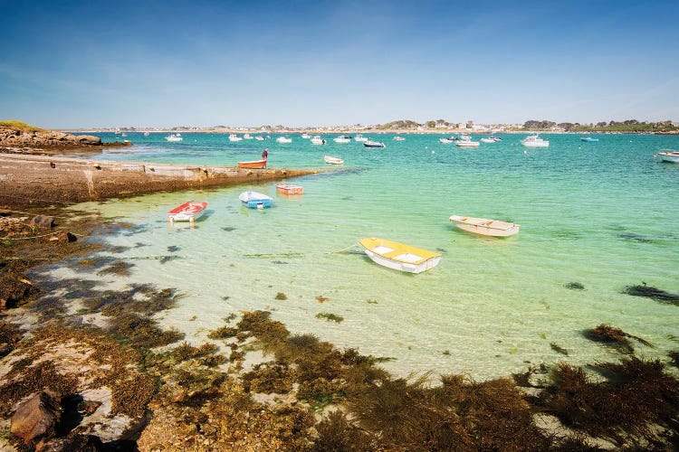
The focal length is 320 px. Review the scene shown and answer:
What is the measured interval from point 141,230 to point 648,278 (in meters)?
23.2

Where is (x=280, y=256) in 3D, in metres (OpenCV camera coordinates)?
(-2.67, 1.36, 14.52)

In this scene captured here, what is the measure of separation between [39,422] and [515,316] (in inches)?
448

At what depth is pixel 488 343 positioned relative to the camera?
859 centimetres

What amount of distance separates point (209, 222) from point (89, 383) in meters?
13.7

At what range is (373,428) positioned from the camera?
5875 mm

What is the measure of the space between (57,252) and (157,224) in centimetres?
536

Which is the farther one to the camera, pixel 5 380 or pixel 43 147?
pixel 43 147

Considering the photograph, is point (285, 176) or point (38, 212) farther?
point (285, 176)

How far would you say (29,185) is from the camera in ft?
78.0

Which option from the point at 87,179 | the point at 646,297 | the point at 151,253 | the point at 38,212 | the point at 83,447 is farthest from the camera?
the point at 87,179

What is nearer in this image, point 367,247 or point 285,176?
point 367,247

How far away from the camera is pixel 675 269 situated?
13.1 metres

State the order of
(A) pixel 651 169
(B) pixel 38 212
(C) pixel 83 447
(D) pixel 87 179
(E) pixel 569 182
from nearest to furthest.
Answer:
(C) pixel 83 447 → (B) pixel 38 212 → (D) pixel 87 179 → (E) pixel 569 182 → (A) pixel 651 169

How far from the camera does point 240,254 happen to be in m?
14.7

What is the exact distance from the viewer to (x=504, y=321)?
9.65 m

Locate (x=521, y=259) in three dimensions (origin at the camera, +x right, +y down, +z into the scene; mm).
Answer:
(8042, 1504, 14305)

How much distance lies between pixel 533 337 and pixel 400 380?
4360 millimetres

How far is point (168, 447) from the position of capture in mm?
5383

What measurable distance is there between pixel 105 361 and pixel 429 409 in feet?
23.9

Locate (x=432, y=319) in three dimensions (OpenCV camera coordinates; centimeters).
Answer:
(279, 282, 971)

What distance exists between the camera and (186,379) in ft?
23.1

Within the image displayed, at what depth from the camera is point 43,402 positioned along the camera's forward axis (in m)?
5.68
